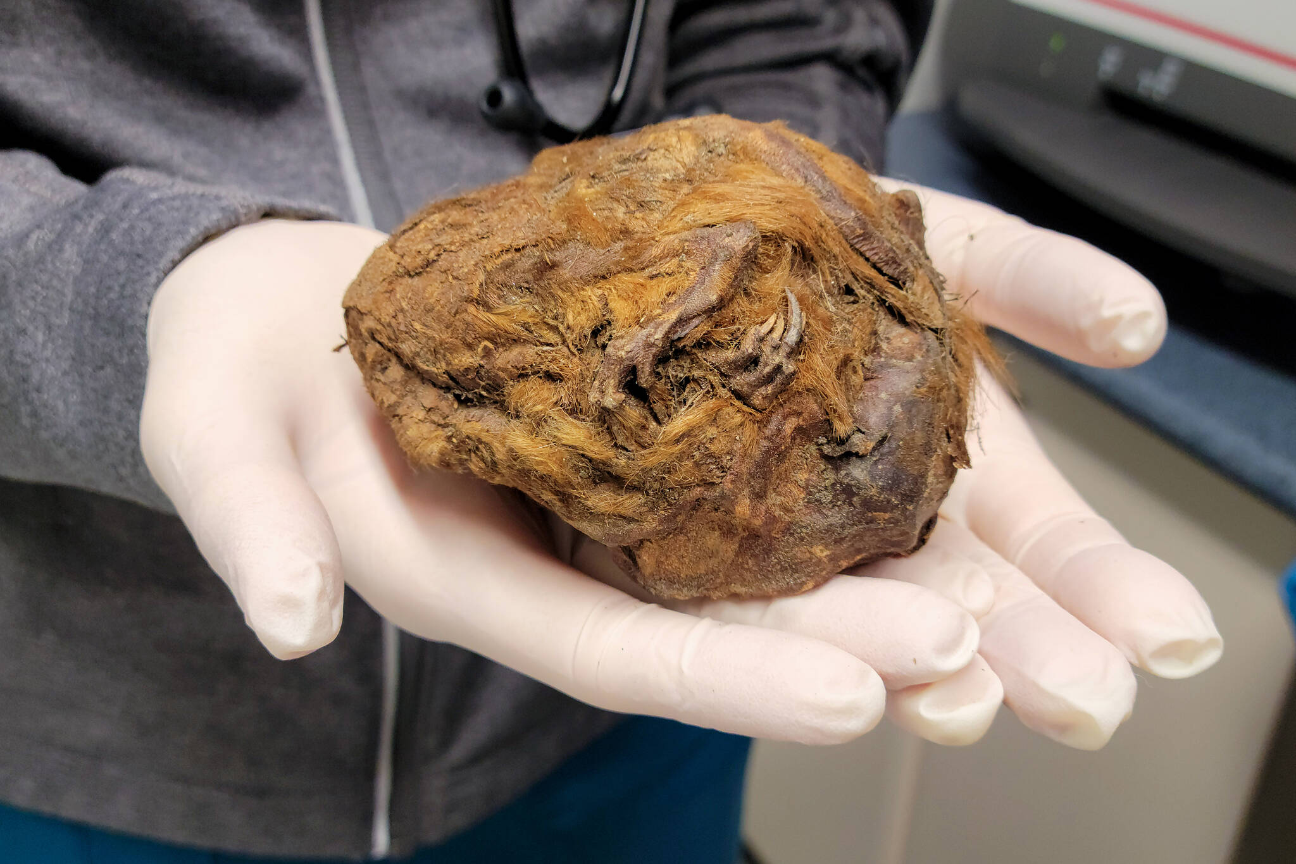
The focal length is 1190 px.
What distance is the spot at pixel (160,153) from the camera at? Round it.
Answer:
About 29 cm.
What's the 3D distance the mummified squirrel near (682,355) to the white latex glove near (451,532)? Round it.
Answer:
About 7 cm.
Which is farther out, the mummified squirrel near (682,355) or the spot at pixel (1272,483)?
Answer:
The spot at pixel (1272,483).
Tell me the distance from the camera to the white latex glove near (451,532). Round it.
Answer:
About 26 cm.
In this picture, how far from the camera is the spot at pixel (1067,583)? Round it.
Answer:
About 26 cm.
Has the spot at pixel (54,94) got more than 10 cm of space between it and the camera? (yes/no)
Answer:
Yes.
